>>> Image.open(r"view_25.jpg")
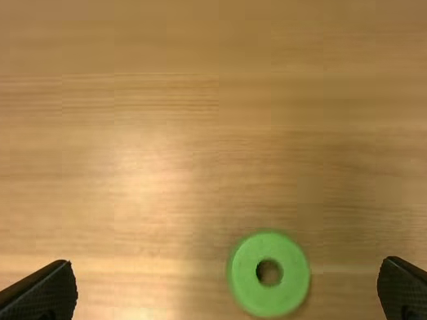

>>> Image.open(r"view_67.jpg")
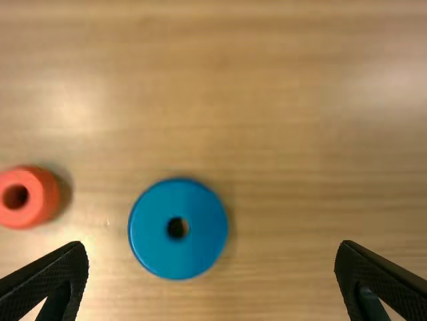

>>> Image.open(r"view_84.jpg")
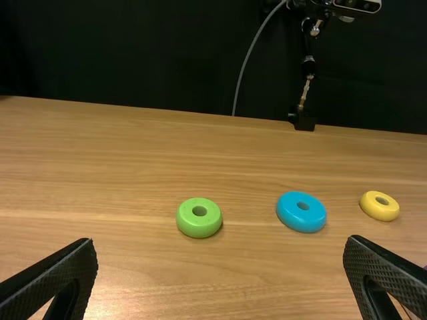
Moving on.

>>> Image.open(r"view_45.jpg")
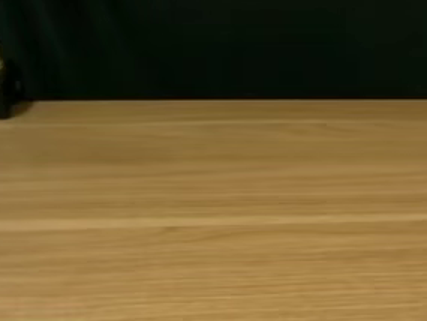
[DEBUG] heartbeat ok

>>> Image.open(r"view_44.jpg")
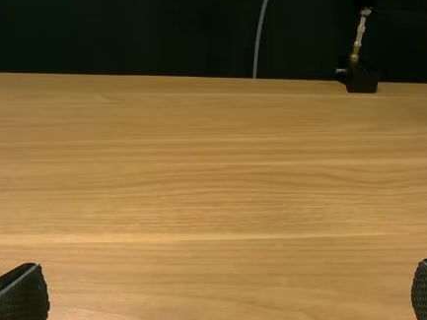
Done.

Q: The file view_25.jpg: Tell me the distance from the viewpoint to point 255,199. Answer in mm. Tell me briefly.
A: Estimated at 230 mm.
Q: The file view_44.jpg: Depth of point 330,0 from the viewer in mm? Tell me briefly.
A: Its depth is about 648 mm.
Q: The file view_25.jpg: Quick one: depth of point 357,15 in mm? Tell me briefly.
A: The depth is 286 mm.
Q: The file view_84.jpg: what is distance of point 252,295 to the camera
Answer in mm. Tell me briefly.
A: It's roughly 236 mm from the lens.
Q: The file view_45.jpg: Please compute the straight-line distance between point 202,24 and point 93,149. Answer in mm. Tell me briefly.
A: ~250 mm
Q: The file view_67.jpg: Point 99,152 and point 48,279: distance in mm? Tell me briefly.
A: Best guess: 132 mm.
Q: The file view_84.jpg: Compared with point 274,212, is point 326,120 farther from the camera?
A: yes
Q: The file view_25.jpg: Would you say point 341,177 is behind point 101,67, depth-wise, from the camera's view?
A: no
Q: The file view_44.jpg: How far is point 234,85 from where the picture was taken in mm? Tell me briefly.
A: It's 578 mm away.
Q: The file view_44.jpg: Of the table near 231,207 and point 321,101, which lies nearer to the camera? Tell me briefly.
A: The table near 231,207, I think.
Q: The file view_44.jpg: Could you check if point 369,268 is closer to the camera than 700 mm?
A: yes
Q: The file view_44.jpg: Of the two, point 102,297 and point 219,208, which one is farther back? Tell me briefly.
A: It would be point 219,208.
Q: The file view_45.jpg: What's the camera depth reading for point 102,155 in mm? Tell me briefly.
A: Somewhere near 517 mm.
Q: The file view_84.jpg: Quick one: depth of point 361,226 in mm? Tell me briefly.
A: Maybe 337 mm.
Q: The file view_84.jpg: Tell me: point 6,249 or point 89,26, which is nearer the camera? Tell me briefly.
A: Point 6,249 is nearer.
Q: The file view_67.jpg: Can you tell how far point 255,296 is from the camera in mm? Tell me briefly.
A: 184 mm, roughly.
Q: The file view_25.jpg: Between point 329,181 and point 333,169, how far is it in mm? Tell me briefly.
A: About 10 mm apart.
